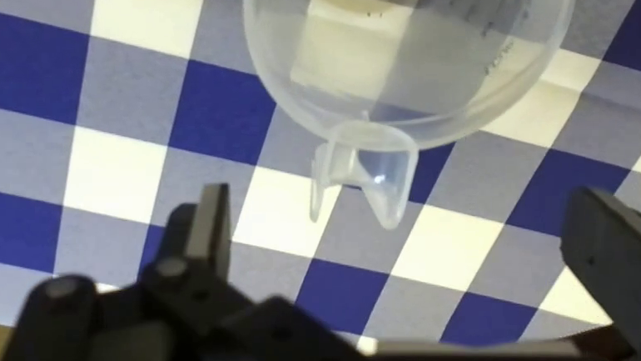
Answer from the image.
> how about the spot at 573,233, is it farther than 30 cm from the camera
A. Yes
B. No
B.
